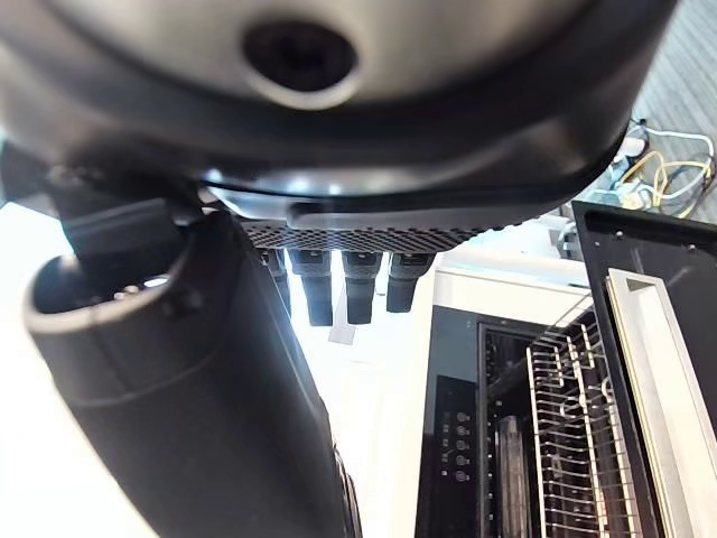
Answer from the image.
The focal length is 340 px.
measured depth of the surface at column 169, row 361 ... 5.0 centimeters
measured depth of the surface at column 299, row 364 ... 7.4 centimeters
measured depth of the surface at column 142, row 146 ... 5.3 centimeters
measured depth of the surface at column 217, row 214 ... 6.3 centimeters
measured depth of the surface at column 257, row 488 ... 6.6 centimeters
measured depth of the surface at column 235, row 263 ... 6.5 centimeters
